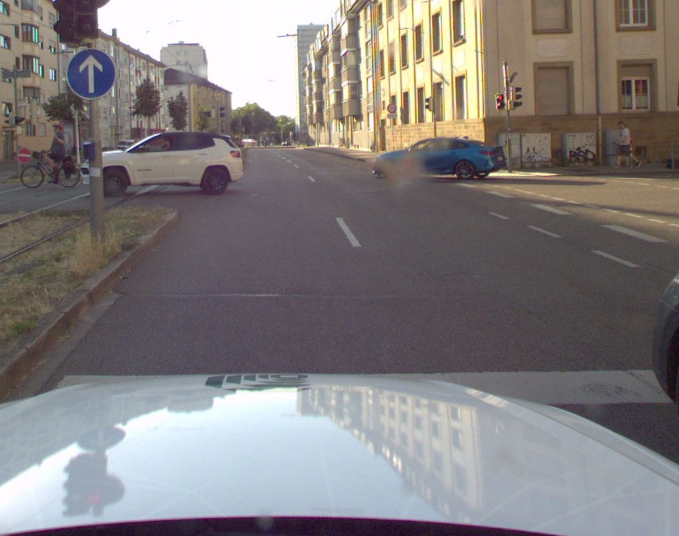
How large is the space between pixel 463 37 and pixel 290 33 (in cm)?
1652

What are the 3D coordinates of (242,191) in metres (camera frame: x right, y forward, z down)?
(-2.67, 16.84, -2.02)

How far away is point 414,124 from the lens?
35.4 m

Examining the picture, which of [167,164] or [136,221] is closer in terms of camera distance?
[136,221]

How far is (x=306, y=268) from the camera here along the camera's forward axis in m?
7.47

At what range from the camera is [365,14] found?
155 feet

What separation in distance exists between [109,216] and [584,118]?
20.7m

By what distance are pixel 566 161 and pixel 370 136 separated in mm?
24479

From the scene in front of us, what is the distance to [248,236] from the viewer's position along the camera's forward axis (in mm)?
9585

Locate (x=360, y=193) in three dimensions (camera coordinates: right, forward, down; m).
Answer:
(0.47, 16.09, -1.88)

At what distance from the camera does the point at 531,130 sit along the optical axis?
1010 inches

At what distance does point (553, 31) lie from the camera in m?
25.0

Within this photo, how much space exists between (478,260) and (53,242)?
5.71m

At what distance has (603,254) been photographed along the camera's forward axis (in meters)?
8.54

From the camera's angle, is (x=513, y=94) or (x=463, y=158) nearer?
(x=463, y=158)

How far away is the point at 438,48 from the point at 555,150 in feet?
28.7

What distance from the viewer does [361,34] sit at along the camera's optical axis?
49.6 m

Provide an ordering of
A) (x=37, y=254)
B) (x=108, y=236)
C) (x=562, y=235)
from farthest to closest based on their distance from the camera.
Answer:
(x=562, y=235), (x=108, y=236), (x=37, y=254)

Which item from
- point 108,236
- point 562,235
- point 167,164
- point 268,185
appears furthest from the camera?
point 268,185

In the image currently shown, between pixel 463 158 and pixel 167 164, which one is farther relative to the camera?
pixel 463 158

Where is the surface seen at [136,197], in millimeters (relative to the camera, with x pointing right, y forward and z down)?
(-5120, 15215, -1699)

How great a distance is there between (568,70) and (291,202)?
1662 cm

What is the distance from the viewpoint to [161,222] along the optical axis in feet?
32.3
